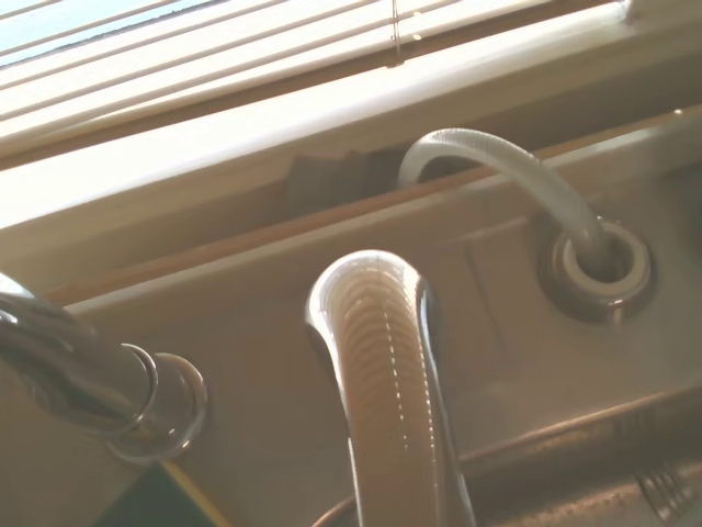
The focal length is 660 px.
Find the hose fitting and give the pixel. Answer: (593,269)
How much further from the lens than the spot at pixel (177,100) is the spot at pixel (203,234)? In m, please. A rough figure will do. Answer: 0.10
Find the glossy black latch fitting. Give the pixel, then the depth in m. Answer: no glossy black latch fitting visible
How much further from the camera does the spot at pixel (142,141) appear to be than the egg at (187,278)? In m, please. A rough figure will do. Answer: egg not visible
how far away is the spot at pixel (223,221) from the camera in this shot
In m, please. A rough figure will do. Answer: 0.49
